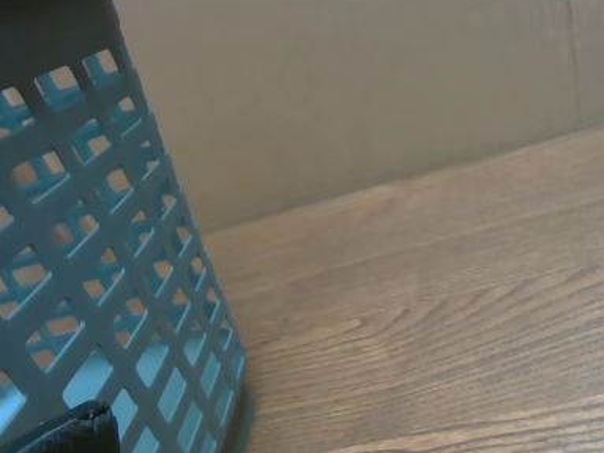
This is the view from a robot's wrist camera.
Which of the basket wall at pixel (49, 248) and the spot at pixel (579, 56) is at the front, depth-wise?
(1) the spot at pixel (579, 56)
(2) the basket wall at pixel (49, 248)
2
